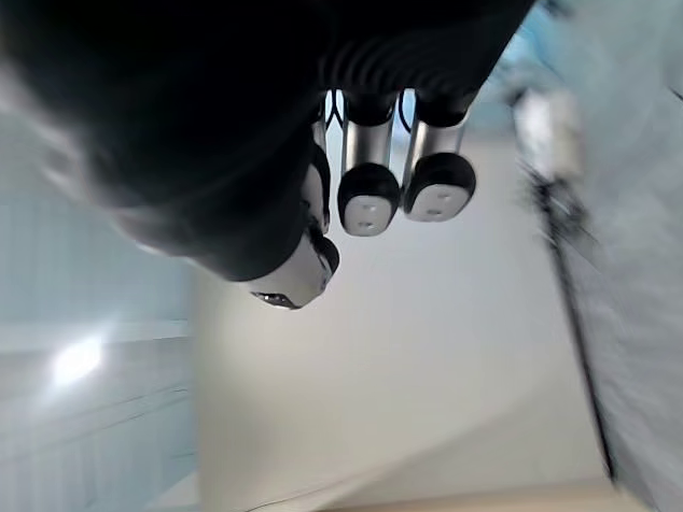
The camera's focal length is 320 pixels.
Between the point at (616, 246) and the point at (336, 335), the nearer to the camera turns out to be the point at (616, 246).
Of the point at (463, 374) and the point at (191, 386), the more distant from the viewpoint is the point at (191, 386).
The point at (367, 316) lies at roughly 1.6 m from the camera.
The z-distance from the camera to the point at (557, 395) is 1.5 m.
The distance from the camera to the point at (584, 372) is 1.4 m.
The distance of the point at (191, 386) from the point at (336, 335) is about 0.9 m.
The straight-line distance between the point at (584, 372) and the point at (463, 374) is 0.5 m.
